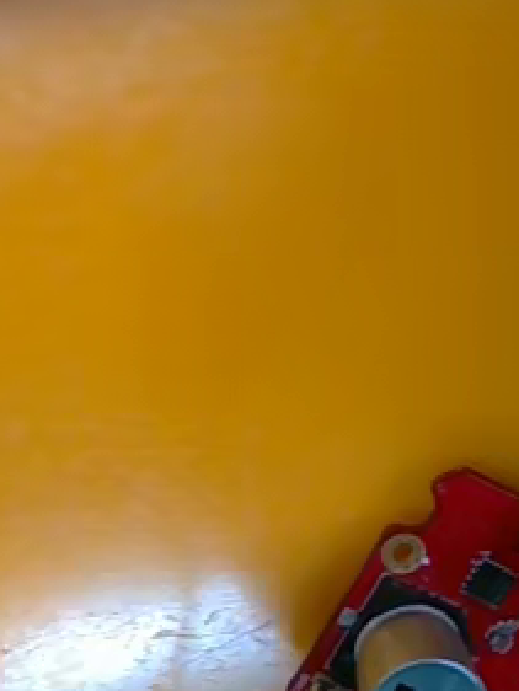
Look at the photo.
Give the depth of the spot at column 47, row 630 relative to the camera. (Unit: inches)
About 5.9 in
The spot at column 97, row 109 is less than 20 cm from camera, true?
Yes
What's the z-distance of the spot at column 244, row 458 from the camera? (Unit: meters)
About 0.137 m
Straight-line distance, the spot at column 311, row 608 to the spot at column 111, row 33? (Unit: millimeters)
About 86 mm
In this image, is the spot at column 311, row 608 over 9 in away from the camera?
No
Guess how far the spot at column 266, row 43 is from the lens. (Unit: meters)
About 0.116 m
